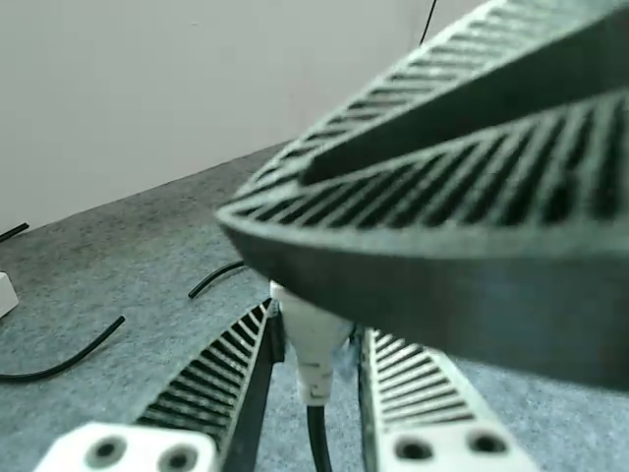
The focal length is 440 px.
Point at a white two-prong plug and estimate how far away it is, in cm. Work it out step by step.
Location: (312, 366)
Edge pixels: (292, 345), (352, 328)
Apparent size = √((352 − 292)² + (345 − 328)²) = 62 px
True size ≈ 1.8 cm
Distance = focal length × true size / apparent size = 440 × 1.8 / 62 = 12.8 cm
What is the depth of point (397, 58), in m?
0.641
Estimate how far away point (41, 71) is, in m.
0.381
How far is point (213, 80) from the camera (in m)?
0.482
